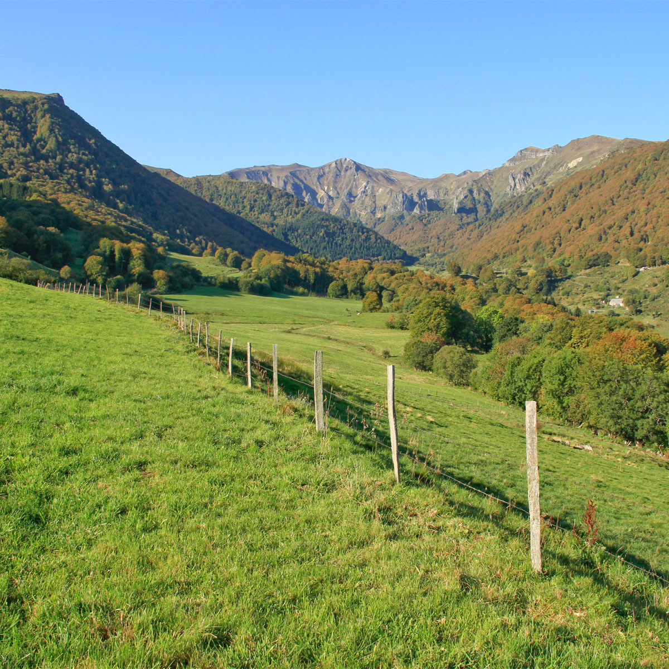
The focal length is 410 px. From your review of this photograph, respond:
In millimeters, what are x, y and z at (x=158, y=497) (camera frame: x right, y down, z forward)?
(-2894, 2683, 6793)

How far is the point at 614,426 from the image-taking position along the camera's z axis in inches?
1989

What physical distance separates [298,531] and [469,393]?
56841mm

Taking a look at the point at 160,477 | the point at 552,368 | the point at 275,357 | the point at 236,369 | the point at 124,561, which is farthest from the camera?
the point at 552,368

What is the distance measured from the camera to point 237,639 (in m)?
4.23

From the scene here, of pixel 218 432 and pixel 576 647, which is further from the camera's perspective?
pixel 218 432

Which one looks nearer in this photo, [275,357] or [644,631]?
[644,631]

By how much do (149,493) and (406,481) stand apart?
497cm

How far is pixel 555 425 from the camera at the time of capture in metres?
45.1

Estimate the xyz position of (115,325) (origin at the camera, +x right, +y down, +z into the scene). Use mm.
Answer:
(-13309, -526, 25109)

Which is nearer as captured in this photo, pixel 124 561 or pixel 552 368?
pixel 124 561

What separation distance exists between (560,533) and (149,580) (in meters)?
7.30

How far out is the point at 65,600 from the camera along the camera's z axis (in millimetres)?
4523

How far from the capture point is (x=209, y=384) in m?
14.5

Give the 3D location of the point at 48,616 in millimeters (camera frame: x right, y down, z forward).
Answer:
(-2991, 2944, 4312)

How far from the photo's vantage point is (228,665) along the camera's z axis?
13.1 ft

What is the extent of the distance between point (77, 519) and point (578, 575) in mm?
7406

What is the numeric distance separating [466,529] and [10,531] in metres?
6.70

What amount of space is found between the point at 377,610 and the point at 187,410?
8.10 m

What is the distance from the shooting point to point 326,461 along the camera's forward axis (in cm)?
900

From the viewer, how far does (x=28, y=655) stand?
3.85 m

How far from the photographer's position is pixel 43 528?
5.71 m

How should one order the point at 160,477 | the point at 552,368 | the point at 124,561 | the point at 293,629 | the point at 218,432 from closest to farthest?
the point at 293,629, the point at 124,561, the point at 160,477, the point at 218,432, the point at 552,368
